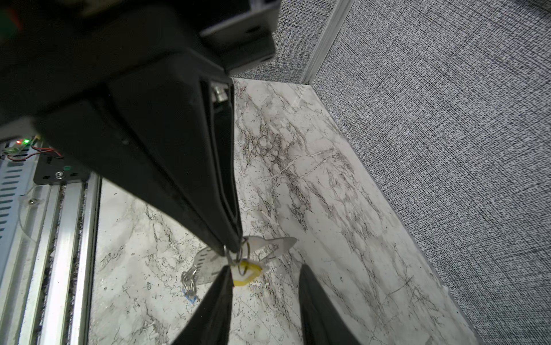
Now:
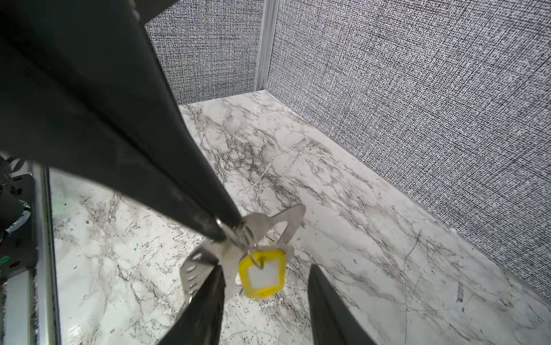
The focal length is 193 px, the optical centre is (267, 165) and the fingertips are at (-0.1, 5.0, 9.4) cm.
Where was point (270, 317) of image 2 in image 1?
[254, 294]
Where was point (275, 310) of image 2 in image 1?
[259, 290]
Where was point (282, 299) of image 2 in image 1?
[268, 284]
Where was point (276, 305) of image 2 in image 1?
[262, 287]
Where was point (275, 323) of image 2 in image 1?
[256, 301]
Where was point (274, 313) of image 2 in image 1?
[258, 293]
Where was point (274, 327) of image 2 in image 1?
[255, 303]
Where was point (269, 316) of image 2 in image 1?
[253, 293]
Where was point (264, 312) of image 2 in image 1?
[250, 288]
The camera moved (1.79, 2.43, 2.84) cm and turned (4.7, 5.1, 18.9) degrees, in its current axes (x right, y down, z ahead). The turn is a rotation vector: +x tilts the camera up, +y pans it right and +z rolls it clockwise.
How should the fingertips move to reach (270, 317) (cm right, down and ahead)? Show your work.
In image 1: (254, 294)
Lens distortion: small, but non-square pixels can throw off triangulation
Depth by eye ≈ 29.6 cm
Right of the camera ≈ 0.5 cm
Down from the camera ≈ 21.8 cm
From the fingertips = (right, down, depth) - fingertips = (0.5, 21.8, 29.6) - (-0.1, 5.0, 9.4) = (0.6, 16.8, 20.2) cm
Between the fingers? no
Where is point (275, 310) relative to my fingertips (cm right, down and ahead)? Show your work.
In image 1: (259, 290)
Lens distortion: small, but non-square pixels can throw off triangulation
Depth by eye ≈ 30.3 cm
Right of the camera ≈ 1.3 cm
Down from the camera ≈ 21.3 cm
From the fingertips = (right, down, depth) - fingertips = (1.3, 21.3, 30.3) - (-0.1, 5.0, 9.4) = (1.4, 16.3, 20.9) cm
Between the fingers? no
